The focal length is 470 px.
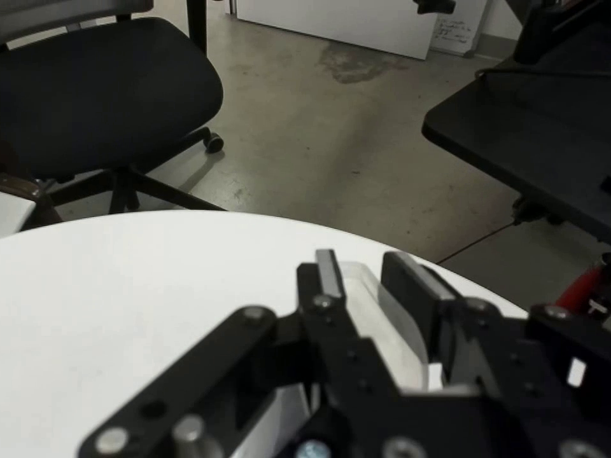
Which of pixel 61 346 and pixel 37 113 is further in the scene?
pixel 37 113

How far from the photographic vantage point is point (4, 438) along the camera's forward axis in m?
0.325

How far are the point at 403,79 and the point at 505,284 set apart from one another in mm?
1099

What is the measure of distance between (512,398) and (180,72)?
3.519 feet

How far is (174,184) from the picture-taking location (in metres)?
1.664

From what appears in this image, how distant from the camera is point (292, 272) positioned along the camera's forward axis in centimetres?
43.0

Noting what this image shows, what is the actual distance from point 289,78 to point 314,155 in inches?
21.39

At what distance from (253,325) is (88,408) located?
0.968 ft

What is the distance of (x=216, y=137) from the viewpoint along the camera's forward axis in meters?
1.736

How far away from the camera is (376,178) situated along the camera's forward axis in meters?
1.696

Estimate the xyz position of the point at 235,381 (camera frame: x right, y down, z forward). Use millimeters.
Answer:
(-15, 34, 102)

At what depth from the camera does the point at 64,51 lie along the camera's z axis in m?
1.074

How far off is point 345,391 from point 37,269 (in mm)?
425

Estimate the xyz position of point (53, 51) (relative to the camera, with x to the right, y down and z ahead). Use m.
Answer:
(-0.595, -0.421, 1.071)

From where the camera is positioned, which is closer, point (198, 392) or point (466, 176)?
point (198, 392)

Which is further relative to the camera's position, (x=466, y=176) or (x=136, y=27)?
(x=466, y=176)

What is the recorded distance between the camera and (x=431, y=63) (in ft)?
7.272

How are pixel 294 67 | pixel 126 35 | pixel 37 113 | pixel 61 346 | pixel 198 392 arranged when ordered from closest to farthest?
pixel 198 392
pixel 61 346
pixel 37 113
pixel 126 35
pixel 294 67

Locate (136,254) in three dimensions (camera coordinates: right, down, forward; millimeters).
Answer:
(-163, 25, 440)

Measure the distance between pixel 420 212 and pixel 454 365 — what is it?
1.506m

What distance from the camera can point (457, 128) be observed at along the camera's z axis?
18.87 inches

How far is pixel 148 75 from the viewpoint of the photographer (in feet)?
3.361

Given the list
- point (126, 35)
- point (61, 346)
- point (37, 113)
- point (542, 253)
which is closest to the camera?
point (61, 346)
